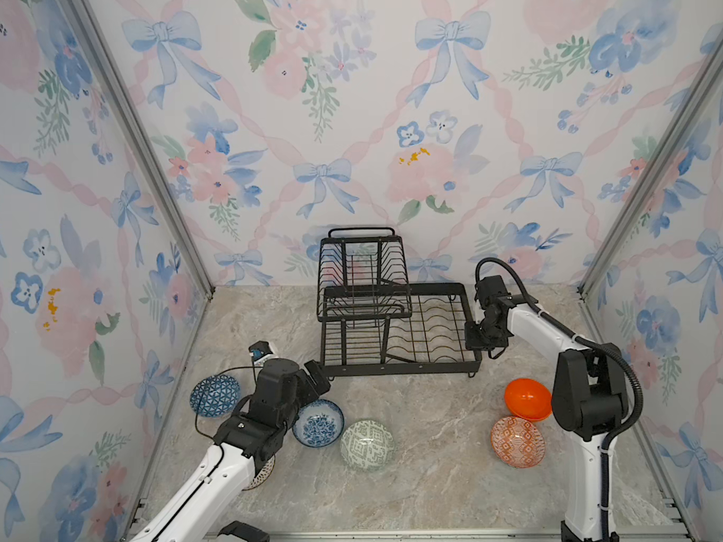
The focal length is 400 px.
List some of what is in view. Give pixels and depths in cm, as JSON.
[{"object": "green patterned bowl", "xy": [366, 445], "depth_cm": 90.2}, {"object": "red patterned bowl", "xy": [519, 442], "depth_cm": 90.0}]
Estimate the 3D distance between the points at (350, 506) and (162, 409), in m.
0.561
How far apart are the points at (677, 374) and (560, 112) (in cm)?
64.3
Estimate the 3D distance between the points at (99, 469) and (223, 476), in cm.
44.1
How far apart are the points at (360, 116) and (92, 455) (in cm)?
88.1
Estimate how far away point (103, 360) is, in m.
0.783
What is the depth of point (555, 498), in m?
0.841
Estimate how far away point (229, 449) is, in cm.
54.6
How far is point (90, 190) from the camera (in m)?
0.759
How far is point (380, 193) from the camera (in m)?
1.019
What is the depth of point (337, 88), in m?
0.833
